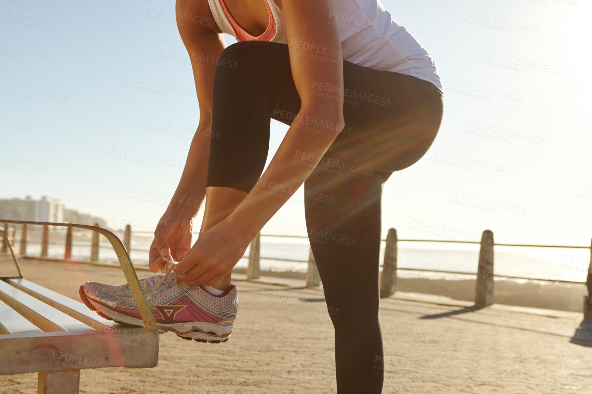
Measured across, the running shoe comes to 3.7 inches.
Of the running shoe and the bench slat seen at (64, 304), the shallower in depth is the running shoe.
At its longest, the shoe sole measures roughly 9.6 inches.
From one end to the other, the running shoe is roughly 9.7 inches.
